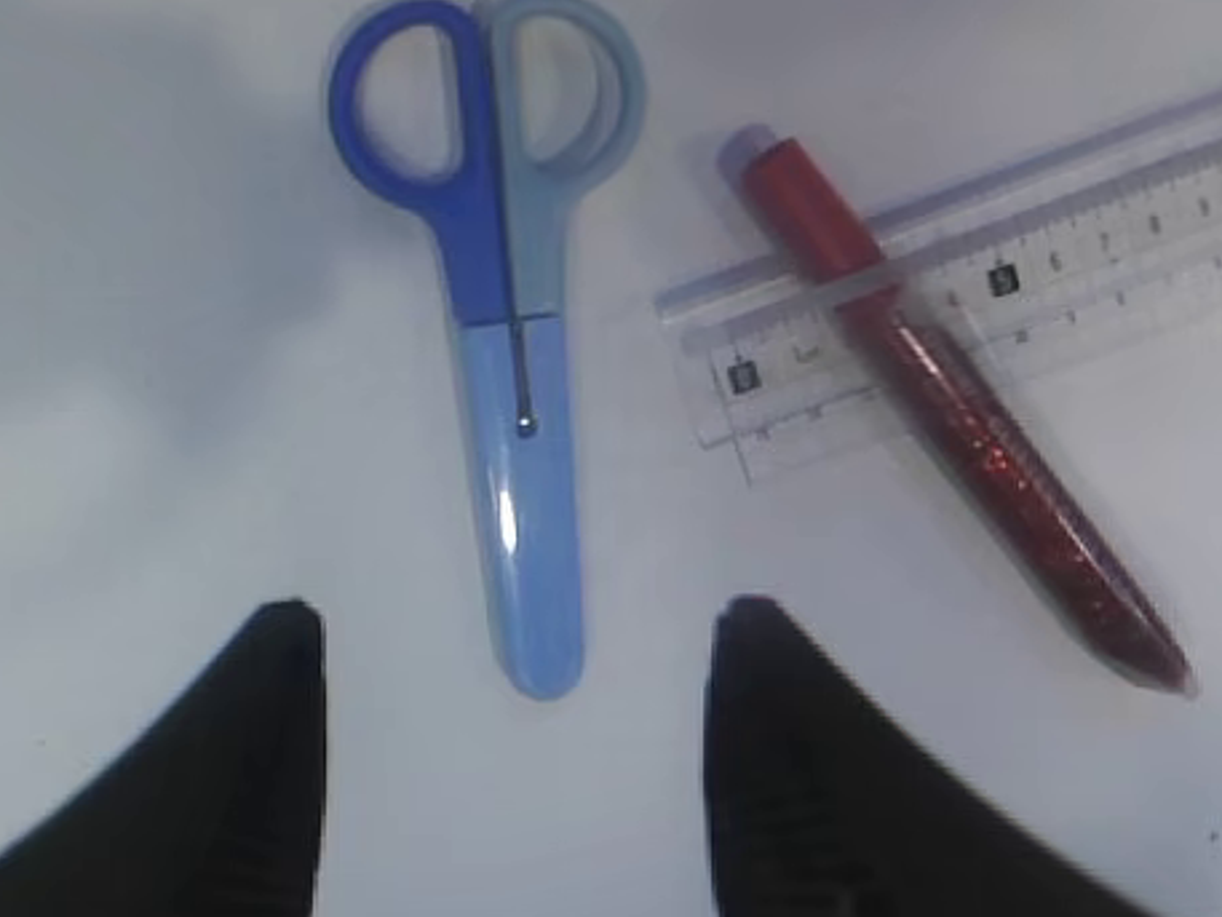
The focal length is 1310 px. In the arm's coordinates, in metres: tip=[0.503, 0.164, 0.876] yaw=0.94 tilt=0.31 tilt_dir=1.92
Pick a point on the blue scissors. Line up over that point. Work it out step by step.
Blue scissors: at (514, 322)
Where the gripper would land: (402, 454)
Error right in the image ≈ 0.018 m
Error up in the image ≈ 0.023 m
Image right, in the arm's axes = (cos(yaw), sin(yaw)) = (cos(0.94), sin(0.94)) = (0.590, 0.808)
Image up, in the arm's axes = (-sin(yaw), cos(yaw)) = (-0.808, 0.590)
Move = error right × image right + error up × image up = 0.018 × (0.590, 0.808) + 0.023 × (-0.808, 0.590) = (-0.008, 0.028) m
Target = tip + move = (0.503, 0.164) + (-0.008, 0.028) = (0.495, 0.192) m
Distance to move = √((-0.008)² + 0.028²) = 0.029 m
Lined up before moving (within 0.02 m)? 0.029 ≥ 0.02, so no
